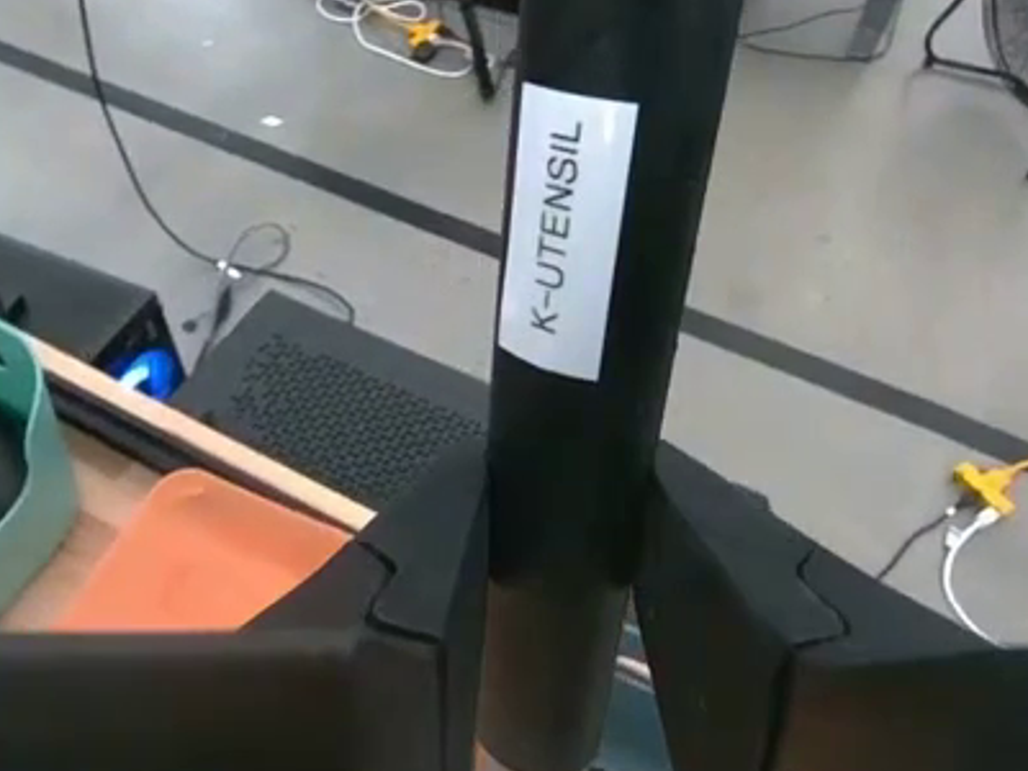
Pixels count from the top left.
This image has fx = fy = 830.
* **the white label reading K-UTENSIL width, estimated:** 1.1 centimetres
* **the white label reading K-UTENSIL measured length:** 2.7 centimetres
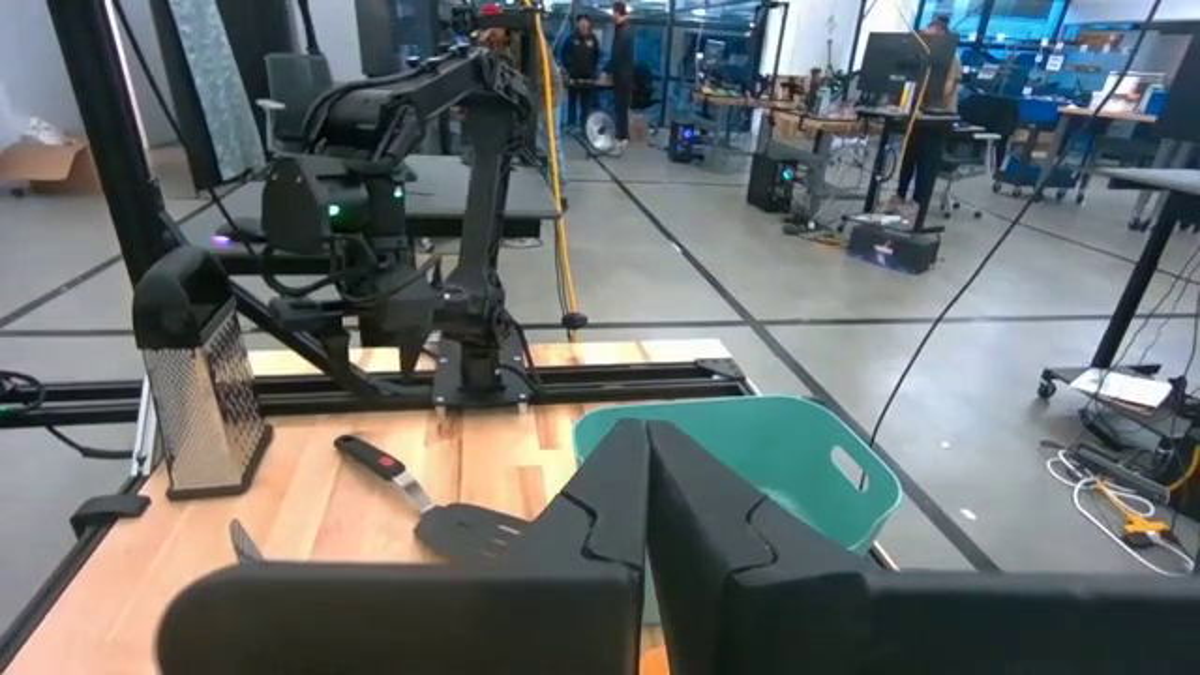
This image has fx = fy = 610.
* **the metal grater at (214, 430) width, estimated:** 10.3 centimetres
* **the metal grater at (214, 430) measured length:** 25.7 centimetres
